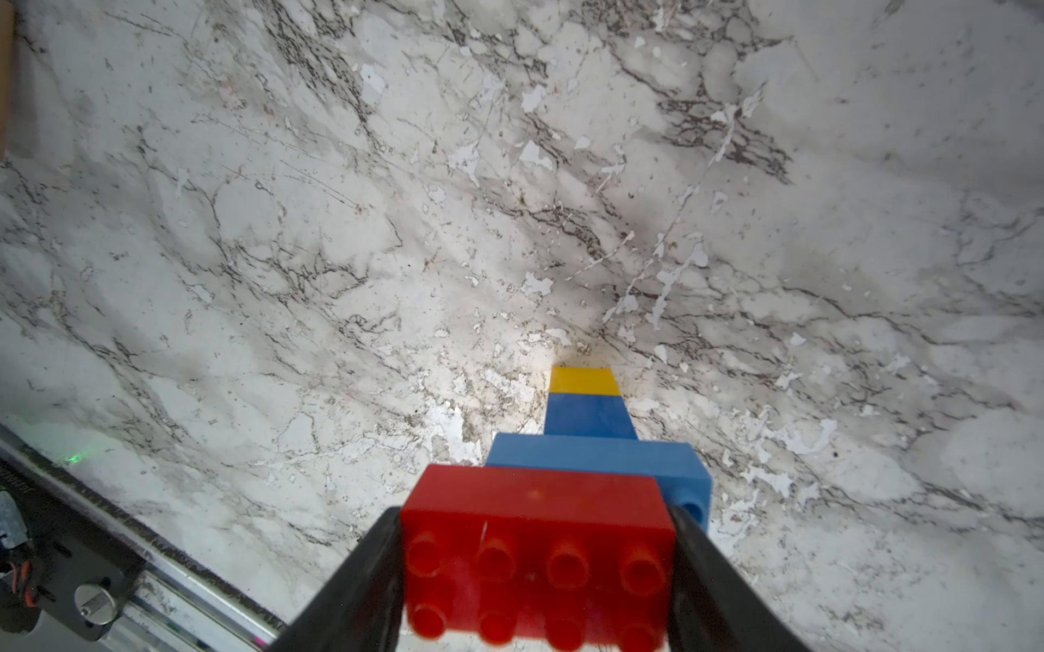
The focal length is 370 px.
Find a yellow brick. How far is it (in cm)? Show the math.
Location: (571, 381)
Edges: (550, 380), (616, 382)
Size in the image = √((616 − 550)² + (382 − 380)²) = 66 px
Actual size ≈ 3.1 cm
Depth = focal length × actual size ÷ size in the image = 370 × 3.1 ÷ 66 = 17.4 cm
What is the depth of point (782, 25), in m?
0.161
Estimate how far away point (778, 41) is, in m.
0.162
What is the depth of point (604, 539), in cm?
8.4
